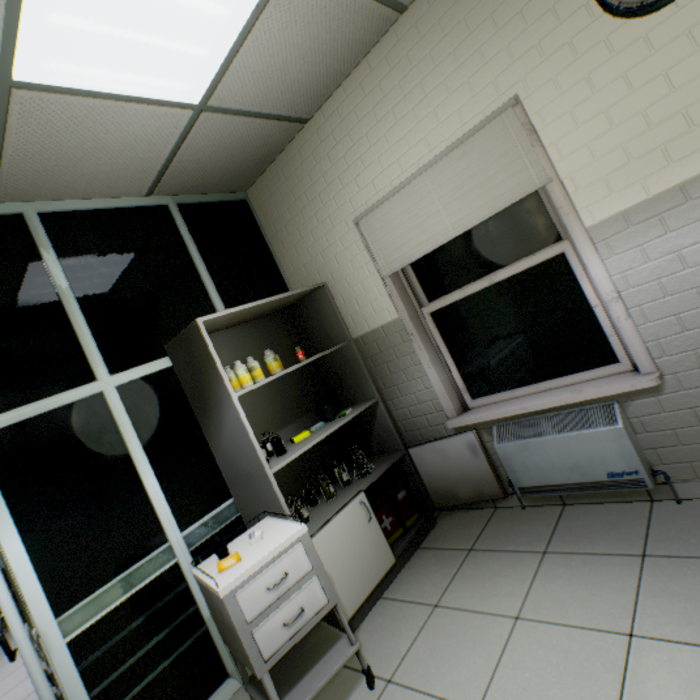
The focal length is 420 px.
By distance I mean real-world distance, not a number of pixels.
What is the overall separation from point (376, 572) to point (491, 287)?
2.04 meters

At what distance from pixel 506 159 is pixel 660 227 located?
2.80 feet

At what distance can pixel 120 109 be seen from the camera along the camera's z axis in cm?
217

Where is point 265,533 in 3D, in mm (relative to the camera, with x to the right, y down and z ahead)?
(-459, 977, 2273)

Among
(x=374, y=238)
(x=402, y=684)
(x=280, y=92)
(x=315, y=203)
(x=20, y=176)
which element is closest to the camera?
(x=402, y=684)

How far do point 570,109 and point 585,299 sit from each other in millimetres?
1063

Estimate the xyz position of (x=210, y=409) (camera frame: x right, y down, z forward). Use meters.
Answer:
(-0.92, 0.38, 2.72)

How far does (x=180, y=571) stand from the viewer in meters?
2.60

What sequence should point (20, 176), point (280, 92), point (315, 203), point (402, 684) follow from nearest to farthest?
1. point (402, 684)
2. point (20, 176)
3. point (280, 92)
4. point (315, 203)

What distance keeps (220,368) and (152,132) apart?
152cm

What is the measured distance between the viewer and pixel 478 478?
3.18 m

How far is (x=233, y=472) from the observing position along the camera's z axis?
2.78 metres

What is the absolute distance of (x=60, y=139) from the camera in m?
2.17

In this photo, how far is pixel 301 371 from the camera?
3.60 metres

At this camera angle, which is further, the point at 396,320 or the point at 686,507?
the point at 396,320

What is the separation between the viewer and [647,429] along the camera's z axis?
2483 mm

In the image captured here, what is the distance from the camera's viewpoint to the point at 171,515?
103 inches

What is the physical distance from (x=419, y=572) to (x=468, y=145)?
9.07 ft

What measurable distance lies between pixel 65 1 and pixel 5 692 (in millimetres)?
5639

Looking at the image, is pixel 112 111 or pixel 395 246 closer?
pixel 112 111

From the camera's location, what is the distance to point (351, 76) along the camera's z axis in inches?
113

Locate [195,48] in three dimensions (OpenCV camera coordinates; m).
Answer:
(-0.80, -1.54, 2.03)
